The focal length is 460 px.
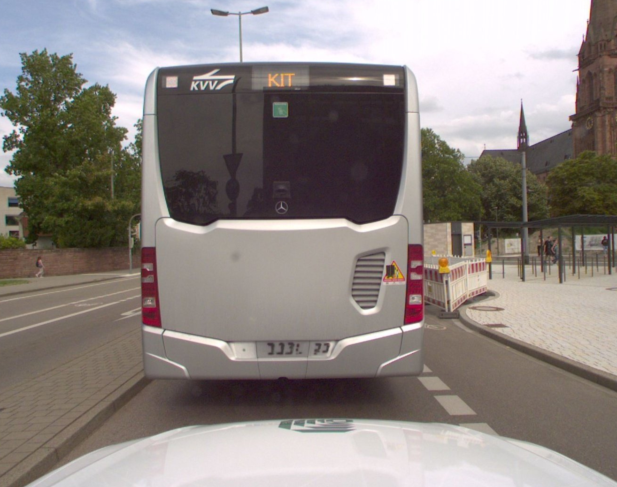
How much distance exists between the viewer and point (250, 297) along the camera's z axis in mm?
3911

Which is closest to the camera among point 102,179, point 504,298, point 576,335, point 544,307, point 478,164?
point 576,335

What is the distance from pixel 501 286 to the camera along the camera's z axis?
15810 millimetres

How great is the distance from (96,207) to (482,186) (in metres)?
57.0

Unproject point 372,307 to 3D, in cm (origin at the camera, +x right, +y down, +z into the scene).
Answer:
(55, 55, 393)

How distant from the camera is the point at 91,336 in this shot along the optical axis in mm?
8616

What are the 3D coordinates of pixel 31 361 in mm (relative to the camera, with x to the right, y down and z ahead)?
(-4142, 1735, 6795)

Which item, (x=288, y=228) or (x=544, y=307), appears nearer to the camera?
(x=288, y=228)

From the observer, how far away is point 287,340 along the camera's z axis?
3.80 meters

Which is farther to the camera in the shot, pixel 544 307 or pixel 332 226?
pixel 544 307

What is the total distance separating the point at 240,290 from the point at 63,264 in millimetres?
40536

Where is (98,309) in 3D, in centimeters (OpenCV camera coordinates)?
(-624, 195, 1353)

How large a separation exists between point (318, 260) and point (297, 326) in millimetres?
632

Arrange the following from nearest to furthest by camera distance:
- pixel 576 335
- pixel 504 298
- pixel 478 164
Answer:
pixel 576 335 < pixel 504 298 < pixel 478 164

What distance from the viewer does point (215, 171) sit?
395 cm

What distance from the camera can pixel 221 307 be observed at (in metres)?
3.95

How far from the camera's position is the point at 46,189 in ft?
150

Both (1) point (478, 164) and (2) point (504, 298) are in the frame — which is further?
(1) point (478, 164)

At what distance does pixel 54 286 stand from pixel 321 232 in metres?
26.6

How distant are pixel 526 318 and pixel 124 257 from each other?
4547cm

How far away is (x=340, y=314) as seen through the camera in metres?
3.92

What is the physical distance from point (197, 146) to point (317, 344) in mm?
2002

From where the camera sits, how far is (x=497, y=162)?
77173mm
